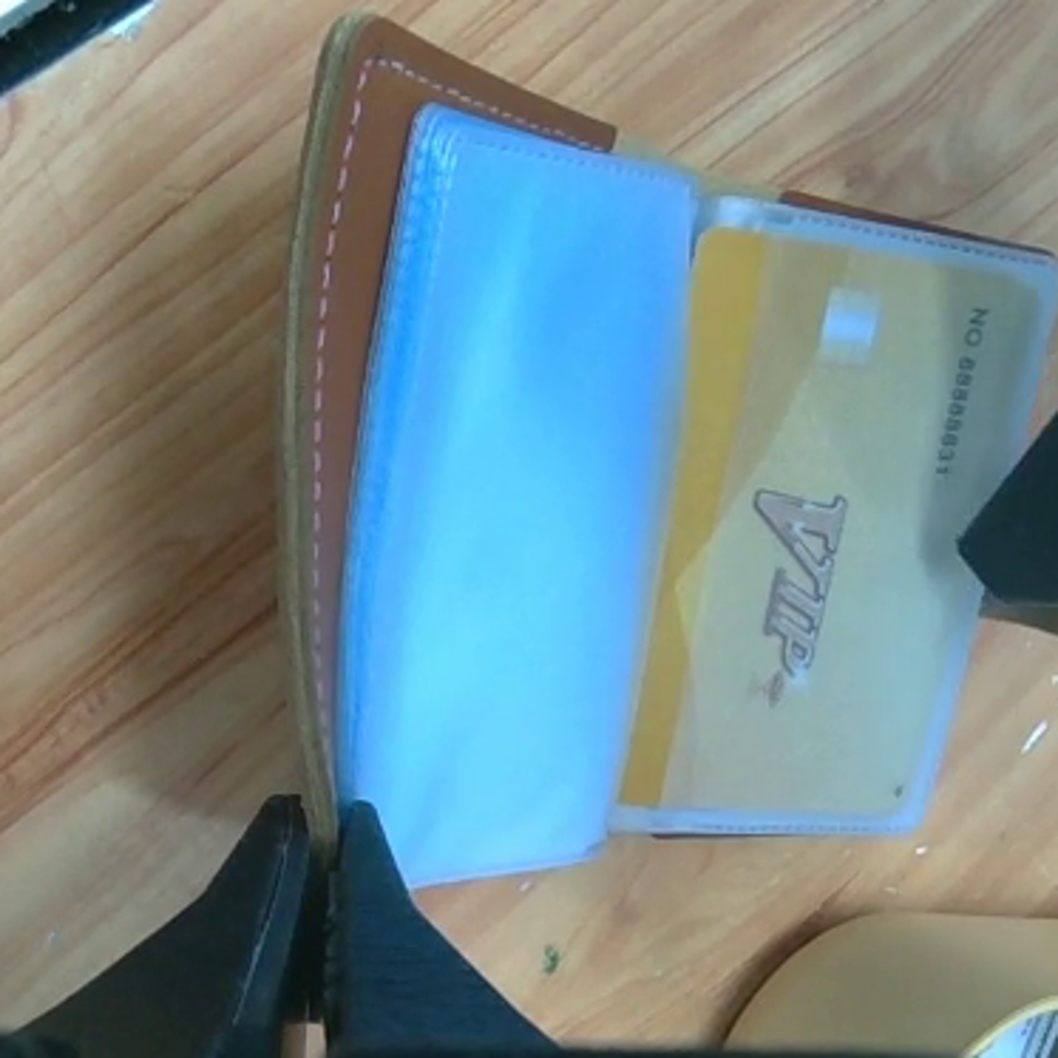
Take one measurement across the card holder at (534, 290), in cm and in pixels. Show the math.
Physical size: about 9.0 cm
Edge pixels: (456, 878), (556, 144)
Size in the image = sqrt((556 - 456)^2 + (878 - 144)^2) = 741 px
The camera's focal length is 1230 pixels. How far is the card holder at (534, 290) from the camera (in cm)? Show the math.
Depth = focal length * physical size / size in the image = 1230 * 9.0 / 741 = 14.9 cm
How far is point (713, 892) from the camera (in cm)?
22.7
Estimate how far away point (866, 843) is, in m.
0.247
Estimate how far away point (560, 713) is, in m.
0.164
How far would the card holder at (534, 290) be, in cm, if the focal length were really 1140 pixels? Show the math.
Depth = focal length * physical size / size in the image = 1140 * 9.0 / 741 = 13.8 cm
